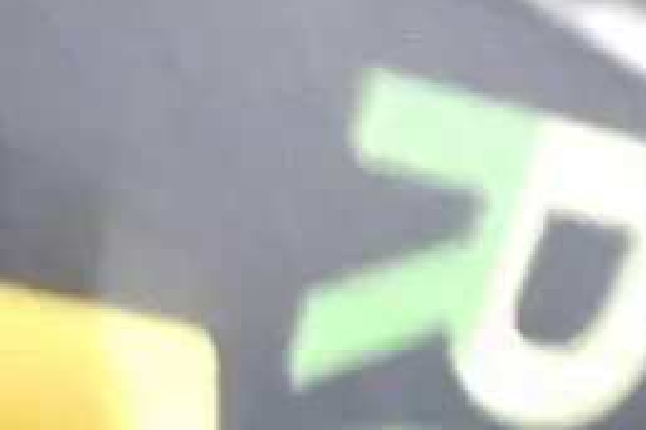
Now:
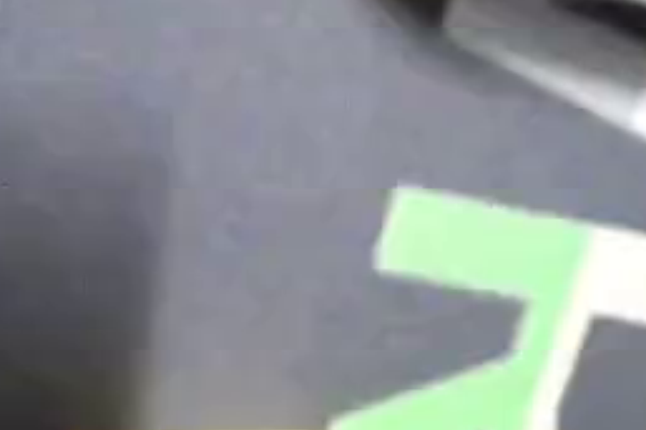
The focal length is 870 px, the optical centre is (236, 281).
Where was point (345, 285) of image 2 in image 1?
[317, 162]
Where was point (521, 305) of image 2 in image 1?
[476, 193]
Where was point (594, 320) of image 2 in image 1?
[547, 211]
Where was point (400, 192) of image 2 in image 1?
[369, 75]
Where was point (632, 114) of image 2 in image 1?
[584, 14]
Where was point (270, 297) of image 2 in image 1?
[251, 175]
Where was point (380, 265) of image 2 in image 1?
[353, 148]
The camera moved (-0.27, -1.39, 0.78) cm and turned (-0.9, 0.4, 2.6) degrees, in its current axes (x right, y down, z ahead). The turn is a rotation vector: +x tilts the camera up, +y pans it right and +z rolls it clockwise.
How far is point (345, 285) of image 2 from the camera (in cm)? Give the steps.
Same point in image 1: (317, 162)
Lens distortion: small
Corrected for the turn = (317, 162) rotated by (0.9, -0.4, -2.6) degrees = (305, 145)
Disparity in y = 145 - 285 = -140 px
Pixels from centre = 145 - 281 = -136 px
Depth = (focal length × move down - pixels from centre × move ahead) / disparity = (870 × (-1.39) - (-136) × 0.78) / (-140) = (-1209.3 - (-106.08)) / (-140) = -1103.22 / (-140) = 7.9 cm
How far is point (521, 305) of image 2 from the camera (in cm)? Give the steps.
Same point in image 1: (476, 193)
Lens distortion: small
Corrected for the turn = (476, 193) rotated by (0.9, -0.4, -2.6) degrees = (465, 169)
Disparity in y = 169 - 305 = -136 px
Pixels from centre = 169 - 281 = -112 px
Depth = (focal length × move down - pixels from centre × move ahead) / disparity = (870 × (-1.39) - (-112) × 0.78) / (-136) = (-1209.3 - (-87.36)) / (-136) = -1121.94 / (-136) = 8.2 cm
